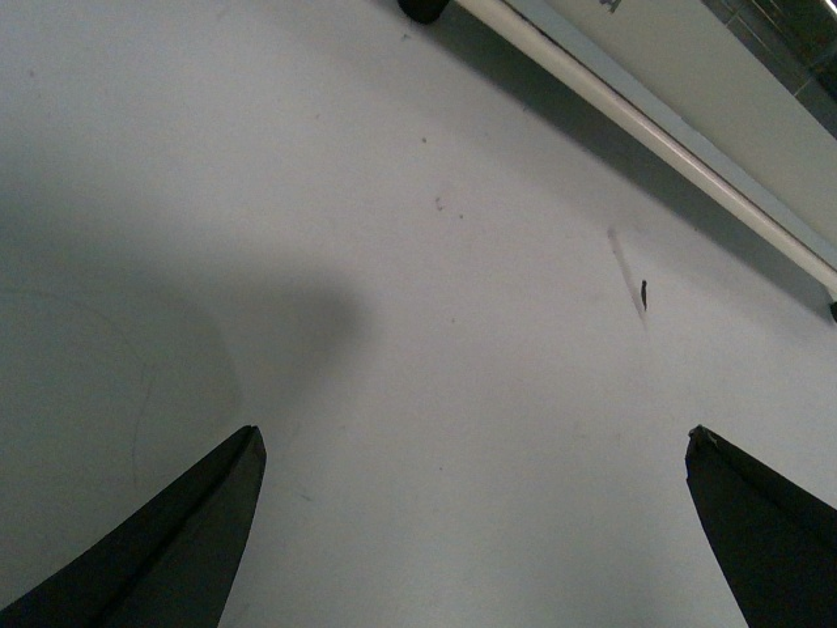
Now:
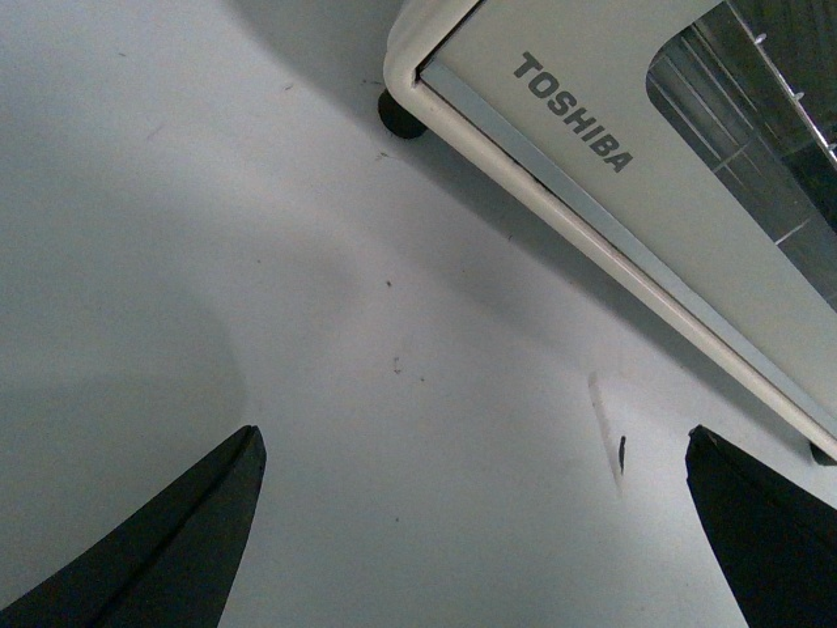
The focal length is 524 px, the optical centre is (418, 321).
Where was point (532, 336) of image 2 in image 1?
[554, 192]
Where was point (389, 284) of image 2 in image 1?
[424, 140]
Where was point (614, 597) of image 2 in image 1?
[646, 407]
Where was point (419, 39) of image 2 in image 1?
out of view
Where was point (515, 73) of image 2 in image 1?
out of view
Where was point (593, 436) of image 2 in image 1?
[616, 278]
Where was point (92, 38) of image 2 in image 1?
out of view
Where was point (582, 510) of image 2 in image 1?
[612, 336]
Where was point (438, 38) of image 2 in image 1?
out of view
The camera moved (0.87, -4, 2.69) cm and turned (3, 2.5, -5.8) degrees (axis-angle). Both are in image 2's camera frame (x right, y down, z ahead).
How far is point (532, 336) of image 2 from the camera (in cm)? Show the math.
In image 1: (554, 192)
Lens distortion: small
Without the rotation = (554, 192) rotated by (-3, -2.5, 5.8) degrees = (539, 235)
Parallax in y = 235 - 336 = -101 px
Pixels from centre = 235 - 321 = -86 px
Depth = (focal length * move down - pixels from centre * move ahead) / parallax = (524 * (-4) - (-86) * 2.69) / (-101) = (-2096 - (-231.34)) / (-101) = -1864.66 / (-101) = 18.5 cm
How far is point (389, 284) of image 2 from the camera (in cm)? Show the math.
In image 1: (424, 140)
Lens distortion: small
Without the rotation = (424, 140) rotated by (-3, -2.5, 5.8) degrees = (418, 171)
Parallax in y = 171 - 284 = -113 px
Pixels from centre = 171 - 321 = -150 px
Depth = (focal length * move down - pixels from centre * move ahead) / parallax = (524 * (-4) - (-150) * 2.69) / (-113) = (-2096 - (-403.5)) / (-113) = -1692.5 / (-113) = 15.0 cm
